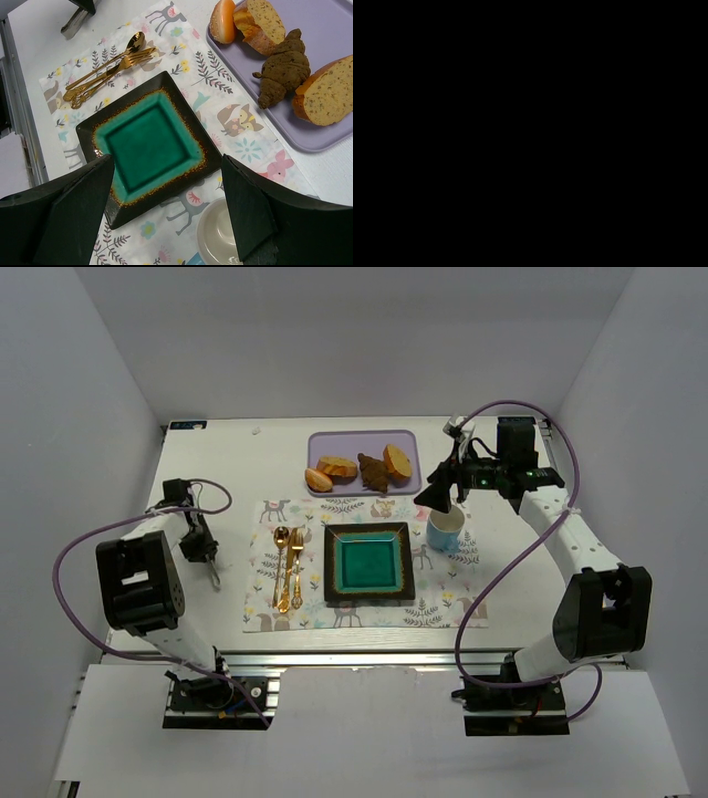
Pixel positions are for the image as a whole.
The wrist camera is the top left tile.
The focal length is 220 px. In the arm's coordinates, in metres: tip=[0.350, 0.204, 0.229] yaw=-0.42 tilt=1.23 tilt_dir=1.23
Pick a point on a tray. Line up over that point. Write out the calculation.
Tray: at (331, 22)
Where the gripper would land: (202, 189)
Gap right in the image ~ 0.233 m
Gap up in the image ~ 0.271 m
Image right, in the arm's axes = (cos(yaw), sin(yaw)) = (cos(-0.42), sin(-0.42)) = (0.913, -0.408)
Image up, in the arm's axes = (-sin(yaw), cos(yaw)) = (0.408, 0.913)
Move = gap right * image right + gap up * image up = 0.233 * (0.913, -0.408) + 0.271 * (0.408, 0.913) = (0.323, 0.152) m
New position = tip + move = (0.350, 0.204) + (0.323, 0.152) = (0.673, 0.356) m
Distance to move = sqrt(0.323**2 + 0.152**2) = 0.357 m
Lined up to begin with (within 0.02 m)? 0.357 >= 0.02, so no
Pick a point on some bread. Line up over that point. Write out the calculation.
Bread: at (286, 66)
Where the gripper would land: (202, 189)
Gap right in the image ~ 0.133 m
Gap up in the image ~ 0.159 m
Image right, in the arm's axes = (cos(yaw), sin(yaw)) = (cos(-0.42), sin(-0.42)) = (0.913, -0.408)
Image up, in the arm's axes = (-sin(yaw), cos(yaw)) = (0.408, 0.913)
Move = gap right * image right + gap up * image up = 0.133 * (0.913, -0.408) + 0.159 * (0.408, 0.913) = (0.186, 0.091) m
New position = tip + move = (0.350, 0.204) + (0.186, 0.091) = (0.536, 0.295) m
Distance to move = sqrt(0.186**2 + 0.091**2) = 0.207 m
Lined up to begin with (within 0.02 m)? 0.207 >= 0.02, so no
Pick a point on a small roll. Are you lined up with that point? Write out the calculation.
Small roll: at (223, 21)
Where the gripper would land: (202, 189)
Gap right in the image ~ 0.054 m
Gap up in the image ~ 0.273 m
Image right, in the arm's axes = (cos(yaw), sin(yaw)) = (cos(-0.42), sin(-0.42)) = (0.913, -0.408)
Image up, in the arm's axes = (-sin(yaw), cos(yaw)) = (0.408, 0.913)
Move = gap right * image right + gap up * image up = 0.054 * (0.913, -0.408) + 0.273 * (0.408, 0.913) = (0.161, 0.227) m
New position = tip + move = (0.350, 0.204) + (0.161, 0.227) = (0.511, 0.431) m
Distance to move = sqrt(0.161**2 + 0.227**2) = 0.278 m
Lined up (within 0.02 m)? 0.278 >= 0.02, so no
